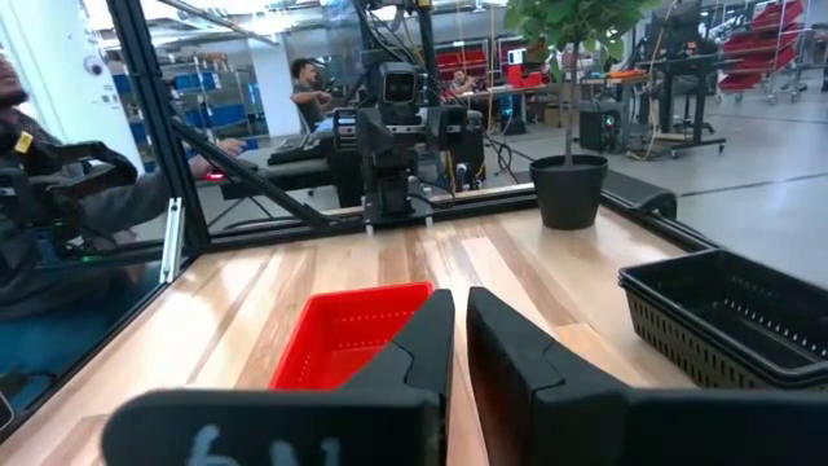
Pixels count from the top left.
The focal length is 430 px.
(1) Quick sanity check: is the red basket located at column 352, row 321 closer than 67 cm to the end effector tips? Reply YES or NO.
Solution: YES
(2) Forward gap along the tool axis between gripper tips and the black basket located at column 731, row 317? Answer in a sentence.
Solution: In the gripper's forward direction, the gap from the tips to the black basket located at column 731, row 317 measures 23.8 cm.
(3) Shift needed to aim at the black basket located at column 731, row 317, excluding any forward motion? Answer in a sentence.
Solution: Along its own axes, the gripper should go toward the black basket located at column 731, row 317 by 27.8 cm to the right and 14.8 cm down.
